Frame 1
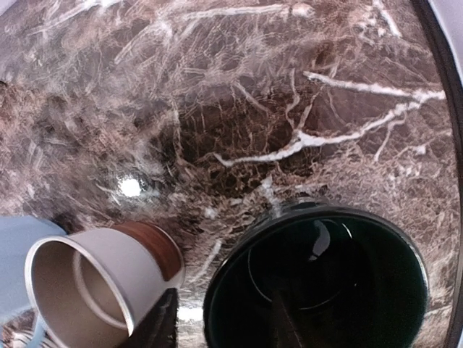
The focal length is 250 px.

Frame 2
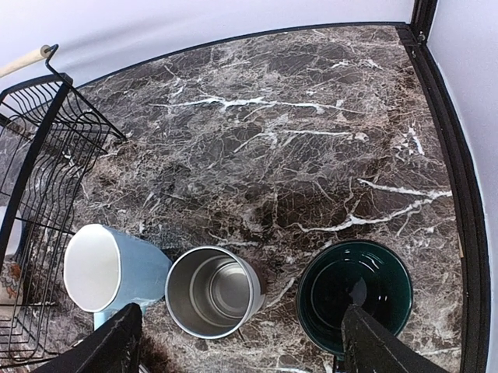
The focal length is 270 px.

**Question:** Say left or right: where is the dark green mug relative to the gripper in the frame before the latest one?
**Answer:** Right.

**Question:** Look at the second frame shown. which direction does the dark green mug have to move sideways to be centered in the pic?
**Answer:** Left.

